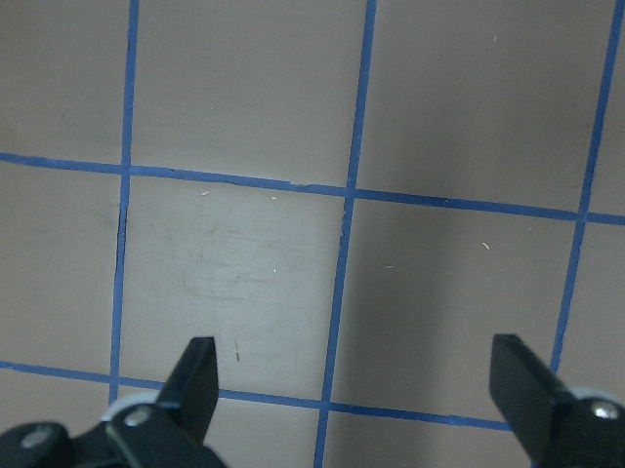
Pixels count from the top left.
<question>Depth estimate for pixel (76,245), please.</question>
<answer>It's about 49.7 centimetres away.</answer>
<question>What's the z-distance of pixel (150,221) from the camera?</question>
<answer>It's about 49.0 centimetres away.</answer>
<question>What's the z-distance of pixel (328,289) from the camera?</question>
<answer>The depth is 49.2 centimetres.</answer>
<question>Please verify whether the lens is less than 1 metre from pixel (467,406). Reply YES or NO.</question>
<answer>YES</answer>
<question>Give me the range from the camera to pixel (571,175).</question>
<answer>It's about 46.8 centimetres away.</answer>
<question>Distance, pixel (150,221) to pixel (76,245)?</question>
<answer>8.7 centimetres or so.</answer>
